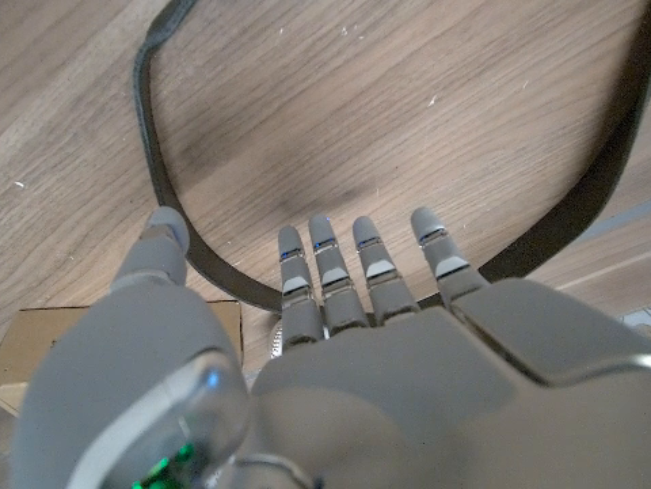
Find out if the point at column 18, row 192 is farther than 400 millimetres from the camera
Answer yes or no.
No.
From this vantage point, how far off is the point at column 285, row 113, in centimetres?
About 18.5 centimetres.
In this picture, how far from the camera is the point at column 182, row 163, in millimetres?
About 187 millimetres.
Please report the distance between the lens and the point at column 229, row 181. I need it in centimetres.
About 20.5 centimetres.
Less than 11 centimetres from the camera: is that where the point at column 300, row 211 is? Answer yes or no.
No.
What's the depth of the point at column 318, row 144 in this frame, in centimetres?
About 20.5 centimetres.
